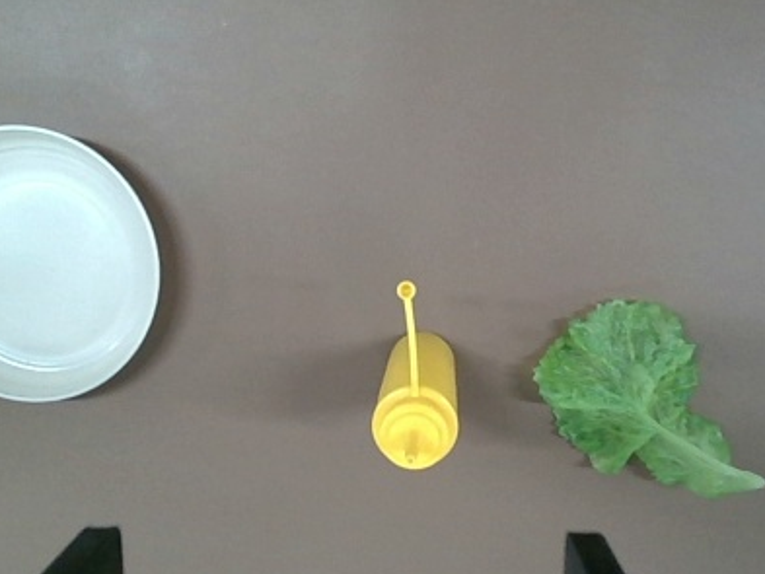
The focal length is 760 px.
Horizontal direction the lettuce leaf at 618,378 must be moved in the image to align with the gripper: left.
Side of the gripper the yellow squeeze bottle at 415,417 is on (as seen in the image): right
